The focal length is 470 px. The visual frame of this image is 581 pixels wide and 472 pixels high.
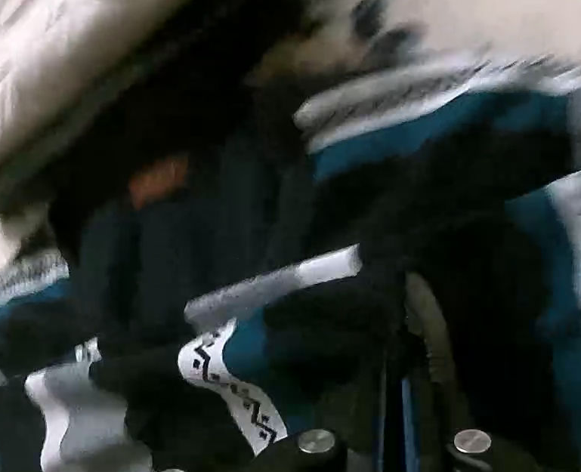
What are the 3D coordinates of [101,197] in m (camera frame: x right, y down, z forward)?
(-0.106, -0.020, 0.241)

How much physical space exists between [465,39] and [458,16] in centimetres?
1.2

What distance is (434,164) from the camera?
13.1cm

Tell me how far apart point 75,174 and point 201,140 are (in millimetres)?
87

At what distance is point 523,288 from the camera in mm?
113

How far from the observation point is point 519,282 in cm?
11.4

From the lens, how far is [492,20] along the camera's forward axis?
0.168 metres

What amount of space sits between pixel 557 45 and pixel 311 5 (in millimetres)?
120

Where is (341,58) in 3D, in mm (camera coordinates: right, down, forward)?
(21, -81, 200)

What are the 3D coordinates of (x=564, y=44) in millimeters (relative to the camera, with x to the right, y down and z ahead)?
(108, -80, 153)

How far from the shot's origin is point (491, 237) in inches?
4.64

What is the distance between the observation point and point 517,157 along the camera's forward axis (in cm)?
12.4

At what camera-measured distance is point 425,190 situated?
5.13 inches

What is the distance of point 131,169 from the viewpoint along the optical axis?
232mm

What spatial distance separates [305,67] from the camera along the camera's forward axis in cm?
20.8
